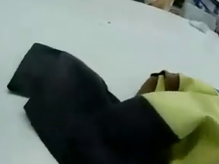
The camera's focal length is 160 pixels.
> What's the z-distance of the crumpled garment at (101, 124) from the camera? Round it.
roughly 13 cm
> Is point (48, 112) set back farther from the camera than point (14, 57)? (yes/no)
no
> camera to point (52, 75) distance pls
Round it.
roughly 19 cm
> If you measured from the camera, would point (187, 64) or point (89, 12) be closer?
point (187, 64)
> What's the range from the camera to point (155, 119)? Round it.
roughly 12 cm
